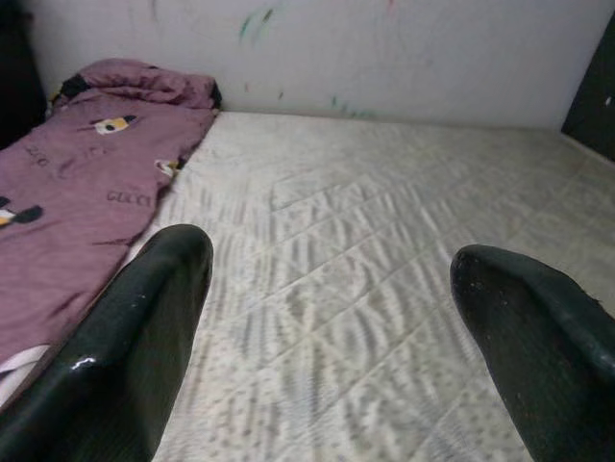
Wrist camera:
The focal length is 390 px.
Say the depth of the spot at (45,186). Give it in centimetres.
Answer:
78.9cm
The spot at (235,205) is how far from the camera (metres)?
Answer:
0.804m
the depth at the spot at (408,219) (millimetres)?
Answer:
805mm
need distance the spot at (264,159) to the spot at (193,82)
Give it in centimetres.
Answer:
39.8cm
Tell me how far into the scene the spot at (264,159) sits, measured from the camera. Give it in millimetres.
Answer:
996mm
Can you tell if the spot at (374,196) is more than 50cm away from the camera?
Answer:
yes
